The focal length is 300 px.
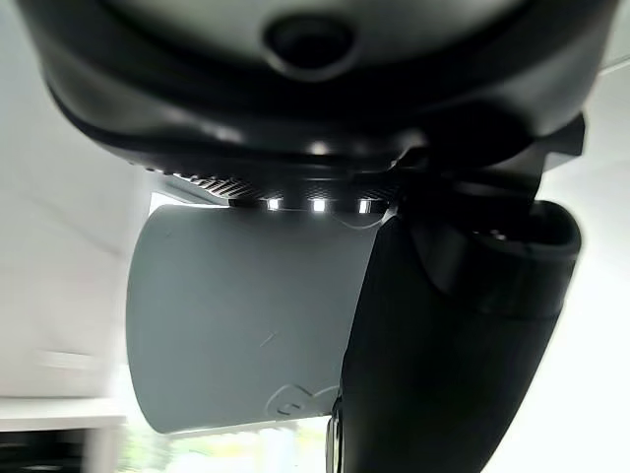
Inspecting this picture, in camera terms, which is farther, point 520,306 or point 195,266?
point 195,266

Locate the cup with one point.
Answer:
(247,326)

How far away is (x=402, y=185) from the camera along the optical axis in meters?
0.067

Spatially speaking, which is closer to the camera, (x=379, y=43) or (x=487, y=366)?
(x=379, y=43)

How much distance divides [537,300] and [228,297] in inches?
3.02

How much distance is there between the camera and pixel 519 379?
69 millimetres

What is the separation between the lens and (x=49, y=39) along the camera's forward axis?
0.041 meters

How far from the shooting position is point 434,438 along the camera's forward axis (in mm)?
78

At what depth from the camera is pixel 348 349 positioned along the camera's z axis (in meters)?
0.085

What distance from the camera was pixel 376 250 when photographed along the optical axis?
0.248ft

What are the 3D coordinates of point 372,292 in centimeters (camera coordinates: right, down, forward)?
(1.1, 1.1, 7.6)

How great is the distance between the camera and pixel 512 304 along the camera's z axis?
0.204 feet

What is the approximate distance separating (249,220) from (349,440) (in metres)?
0.072

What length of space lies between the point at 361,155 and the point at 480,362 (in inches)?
2.11

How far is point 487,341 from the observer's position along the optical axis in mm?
66

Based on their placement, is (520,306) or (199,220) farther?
(199,220)

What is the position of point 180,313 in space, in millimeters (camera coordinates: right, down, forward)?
(-43, 19, 85)

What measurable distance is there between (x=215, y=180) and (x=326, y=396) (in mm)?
68
